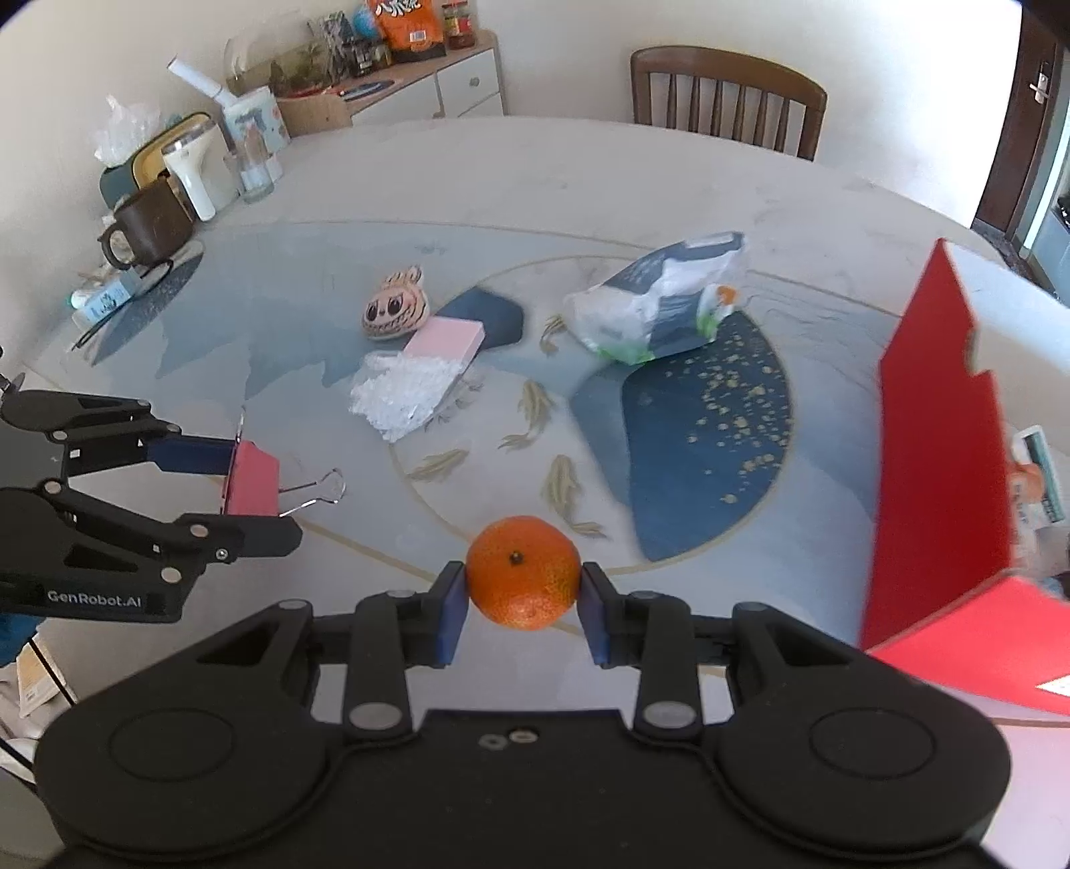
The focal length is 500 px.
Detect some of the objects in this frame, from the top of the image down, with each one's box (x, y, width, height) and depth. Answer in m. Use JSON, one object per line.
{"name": "wooden cabinet", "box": [279, 31, 226, 105], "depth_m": 0.924}
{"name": "brown wooden chair", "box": [631, 46, 196, 114], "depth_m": 0.757}
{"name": "brown mug", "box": [98, 177, 95, 93], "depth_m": 0.465}
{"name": "white plastic snack bag", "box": [562, 232, 184, 132], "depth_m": 0.259}
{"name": "pink cartoon face toy", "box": [362, 267, 69, 73], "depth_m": 0.309}
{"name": "pink rectangular box", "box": [403, 316, 82, 50], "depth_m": 0.310}
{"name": "clear crumpled plastic", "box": [350, 352, 117, 91], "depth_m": 0.269}

